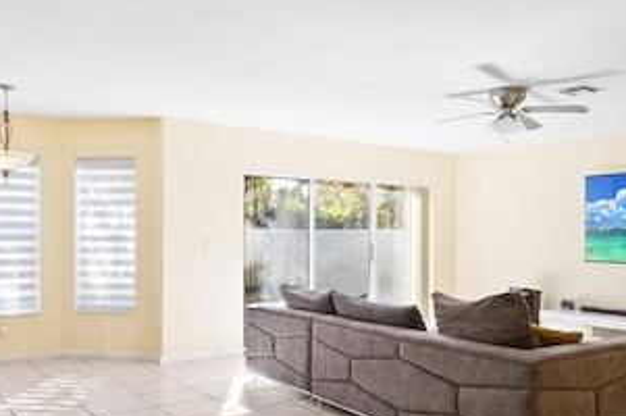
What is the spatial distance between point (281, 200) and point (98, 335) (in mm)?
2554

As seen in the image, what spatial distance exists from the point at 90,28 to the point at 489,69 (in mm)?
2679

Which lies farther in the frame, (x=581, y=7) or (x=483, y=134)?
(x=483, y=134)

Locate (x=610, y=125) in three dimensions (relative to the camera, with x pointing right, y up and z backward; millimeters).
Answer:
(3256, 892, -6202)

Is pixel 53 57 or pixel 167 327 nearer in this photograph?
pixel 53 57

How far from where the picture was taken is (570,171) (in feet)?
23.1

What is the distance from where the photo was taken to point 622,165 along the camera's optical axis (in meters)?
6.48

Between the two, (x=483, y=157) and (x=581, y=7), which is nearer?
(x=581, y=7)

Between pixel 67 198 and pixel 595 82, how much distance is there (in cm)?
549

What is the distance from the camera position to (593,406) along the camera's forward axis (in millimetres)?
3248

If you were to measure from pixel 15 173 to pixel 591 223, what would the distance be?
6.40 meters

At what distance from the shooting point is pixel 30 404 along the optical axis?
16.3ft

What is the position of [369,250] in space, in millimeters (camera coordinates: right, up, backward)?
(813, -603, -8175)

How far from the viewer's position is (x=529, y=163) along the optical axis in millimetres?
7629

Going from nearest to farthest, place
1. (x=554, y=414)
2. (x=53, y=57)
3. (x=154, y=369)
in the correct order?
(x=554, y=414), (x=53, y=57), (x=154, y=369)

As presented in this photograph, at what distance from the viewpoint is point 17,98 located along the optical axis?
5.91m

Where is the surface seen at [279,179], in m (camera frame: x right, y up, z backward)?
(-0.37, 0.33, -7.43)

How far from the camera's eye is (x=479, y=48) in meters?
3.93

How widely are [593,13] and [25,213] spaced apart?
231 inches

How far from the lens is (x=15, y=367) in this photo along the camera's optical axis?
6331 mm

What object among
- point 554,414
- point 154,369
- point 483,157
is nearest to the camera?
point 554,414

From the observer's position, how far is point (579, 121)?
20.0 ft

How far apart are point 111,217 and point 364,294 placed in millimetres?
3383
